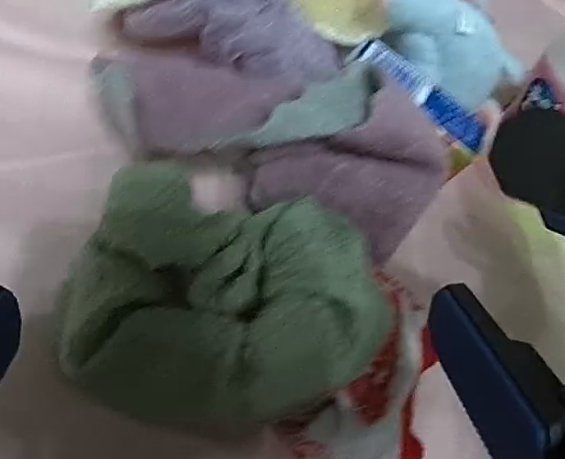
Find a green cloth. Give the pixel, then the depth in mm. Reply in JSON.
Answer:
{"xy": [221, 317], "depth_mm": 141}

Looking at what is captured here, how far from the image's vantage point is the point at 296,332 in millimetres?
133

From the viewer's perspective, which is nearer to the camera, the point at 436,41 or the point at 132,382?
the point at 132,382

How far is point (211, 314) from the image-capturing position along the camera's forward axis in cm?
14.2

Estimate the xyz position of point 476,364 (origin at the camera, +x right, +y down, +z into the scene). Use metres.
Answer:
(0.039, 0.028, 0.094)

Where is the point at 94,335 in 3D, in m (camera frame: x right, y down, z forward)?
(-0.052, 0.031, 0.134)

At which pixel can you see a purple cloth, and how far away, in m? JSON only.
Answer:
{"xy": [274, 95], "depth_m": 0.170}

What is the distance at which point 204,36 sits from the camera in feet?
0.579

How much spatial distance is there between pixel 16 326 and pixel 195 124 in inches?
3.38

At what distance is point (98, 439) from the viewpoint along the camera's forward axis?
0.453 feet

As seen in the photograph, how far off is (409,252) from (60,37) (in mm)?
192

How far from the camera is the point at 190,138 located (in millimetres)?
157

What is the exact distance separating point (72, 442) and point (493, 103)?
0.850ft

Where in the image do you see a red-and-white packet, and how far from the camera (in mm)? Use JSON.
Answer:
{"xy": [374, 419], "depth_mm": 140}

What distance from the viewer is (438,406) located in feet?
0.646

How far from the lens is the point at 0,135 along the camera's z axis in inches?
6.61

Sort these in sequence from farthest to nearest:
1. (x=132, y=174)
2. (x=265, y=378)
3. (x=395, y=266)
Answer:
1. (x=395, y=266)
2. (x=132, y=174)
3. (x=265, y=378)

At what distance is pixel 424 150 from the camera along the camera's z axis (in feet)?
0.583

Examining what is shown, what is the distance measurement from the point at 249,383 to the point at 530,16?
57.0 centimetres

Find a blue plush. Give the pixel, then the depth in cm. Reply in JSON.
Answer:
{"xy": [447, 41], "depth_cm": 22.8}

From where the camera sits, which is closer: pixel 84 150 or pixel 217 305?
pixel 217 305
